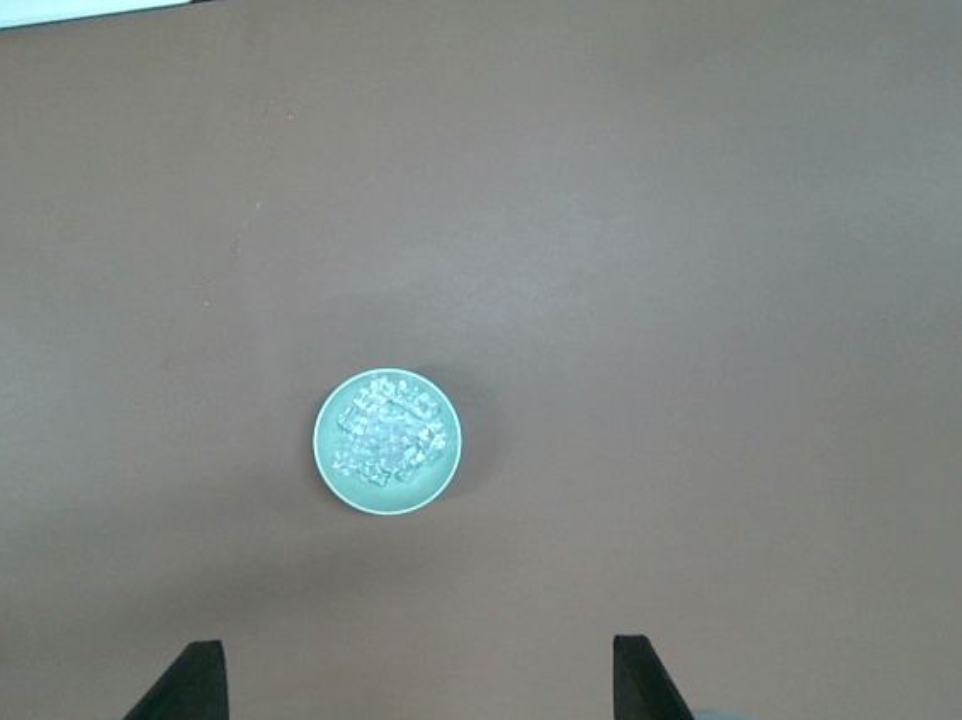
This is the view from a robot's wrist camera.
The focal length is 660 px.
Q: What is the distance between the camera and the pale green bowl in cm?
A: Looks like 62.0 centimetres.
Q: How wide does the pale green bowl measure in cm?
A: Around 13.6 centimetres across.
